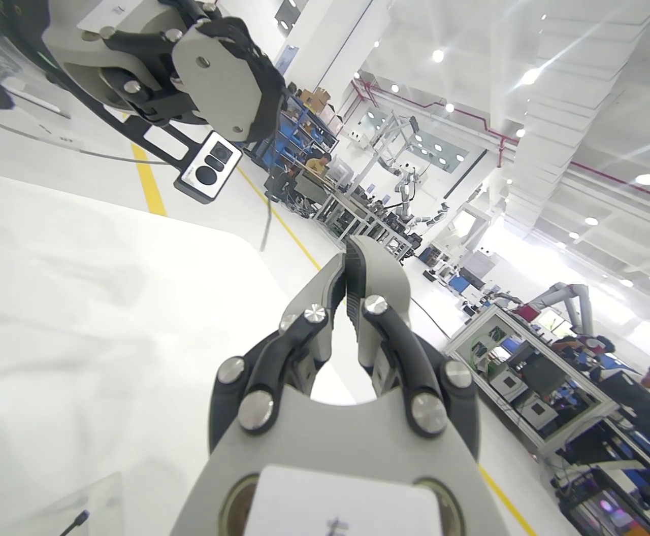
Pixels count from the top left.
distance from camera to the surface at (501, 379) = 8.2 feet
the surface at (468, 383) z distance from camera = 0.2 feet
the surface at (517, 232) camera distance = 20.5 feet
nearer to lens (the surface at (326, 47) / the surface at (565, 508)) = the surface at (565, 508)
